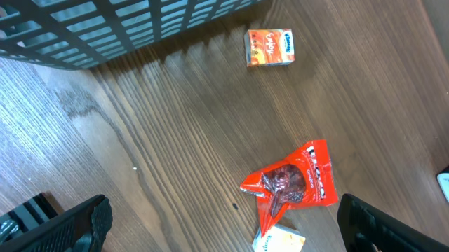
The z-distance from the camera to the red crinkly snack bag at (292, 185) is 34.3 centimetres.
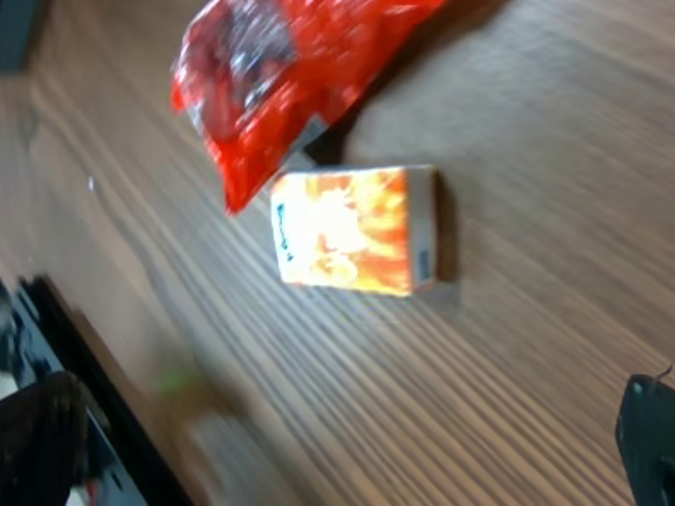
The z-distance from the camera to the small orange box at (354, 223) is 23.1 centimetres.
